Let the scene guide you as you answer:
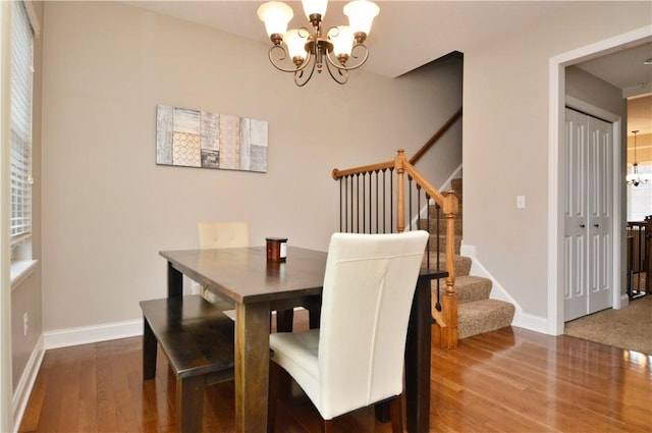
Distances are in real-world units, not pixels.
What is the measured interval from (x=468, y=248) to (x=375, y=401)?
268cm

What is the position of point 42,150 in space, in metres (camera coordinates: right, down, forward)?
(-2.01, -0.47, 2.56)

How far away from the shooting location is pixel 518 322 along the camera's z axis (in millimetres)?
3227

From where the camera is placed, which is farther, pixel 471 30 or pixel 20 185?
pixel 471 30

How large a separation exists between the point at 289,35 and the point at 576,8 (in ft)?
7.89

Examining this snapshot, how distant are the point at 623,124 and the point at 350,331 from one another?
454cm

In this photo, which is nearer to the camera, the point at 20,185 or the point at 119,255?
the point at 20,185

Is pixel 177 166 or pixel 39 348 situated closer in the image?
pixel 39 348

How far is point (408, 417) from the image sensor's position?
161cm

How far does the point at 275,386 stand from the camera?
157 cm

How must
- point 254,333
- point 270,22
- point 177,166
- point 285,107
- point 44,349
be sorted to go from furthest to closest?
point 285,107 → point 177,166 → point 44,349 → point 270,22 → point 254,333

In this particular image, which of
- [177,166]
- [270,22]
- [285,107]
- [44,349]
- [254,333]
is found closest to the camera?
[254,333]

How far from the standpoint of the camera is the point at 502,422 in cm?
169

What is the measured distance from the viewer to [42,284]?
2.57m

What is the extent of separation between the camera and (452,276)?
9.00 ft

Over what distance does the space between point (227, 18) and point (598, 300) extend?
4.46 metres

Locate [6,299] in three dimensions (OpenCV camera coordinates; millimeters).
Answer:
(-1137, 294, 1287)

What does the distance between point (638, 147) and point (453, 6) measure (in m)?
7.25

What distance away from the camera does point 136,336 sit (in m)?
2.89

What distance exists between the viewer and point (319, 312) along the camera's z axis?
2.05 meters

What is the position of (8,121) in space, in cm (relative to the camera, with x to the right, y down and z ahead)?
(-115, -34, 131)

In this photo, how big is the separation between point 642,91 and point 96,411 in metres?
5.72

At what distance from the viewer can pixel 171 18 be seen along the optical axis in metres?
3.05
